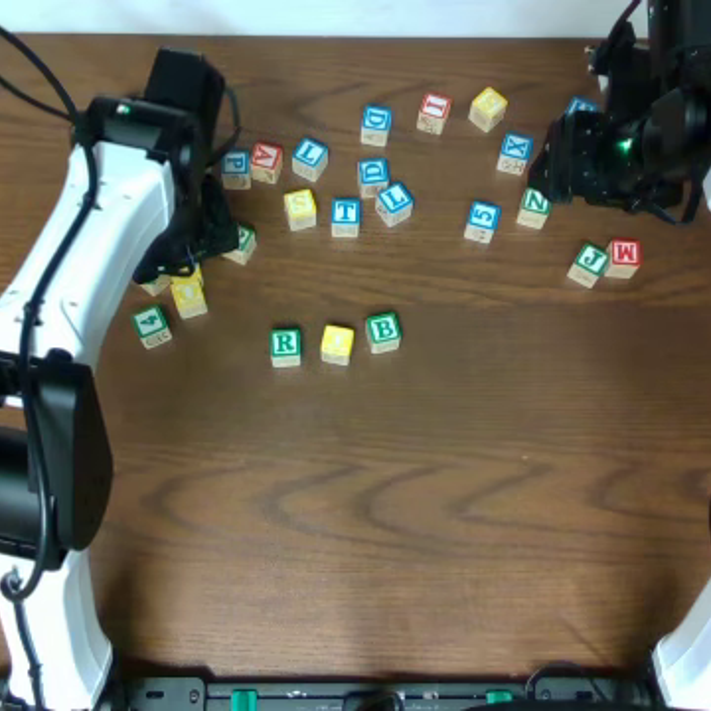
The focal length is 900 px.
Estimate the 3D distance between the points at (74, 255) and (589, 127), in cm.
40.5
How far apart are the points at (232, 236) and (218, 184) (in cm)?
4.9
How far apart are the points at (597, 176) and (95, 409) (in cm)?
42.5
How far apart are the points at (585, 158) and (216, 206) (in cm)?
31.3
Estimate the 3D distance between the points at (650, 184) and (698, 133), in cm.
12.3
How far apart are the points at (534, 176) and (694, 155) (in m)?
0.230
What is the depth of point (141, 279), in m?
0.804
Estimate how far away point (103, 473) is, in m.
0.536
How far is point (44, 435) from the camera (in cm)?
47.4
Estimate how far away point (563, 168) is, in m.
0.711
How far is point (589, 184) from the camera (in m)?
0.695
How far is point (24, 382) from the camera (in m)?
0.501
